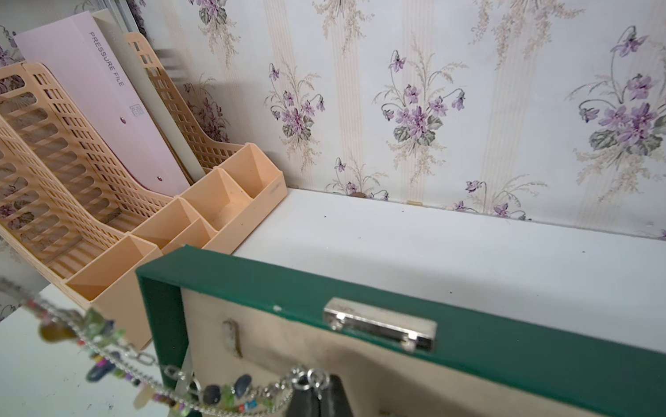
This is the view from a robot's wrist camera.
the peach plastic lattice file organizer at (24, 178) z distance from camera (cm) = 43.9
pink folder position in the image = (107, 95)
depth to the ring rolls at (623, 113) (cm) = not found
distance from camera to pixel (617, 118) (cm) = 35.6
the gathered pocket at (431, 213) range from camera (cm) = not visible
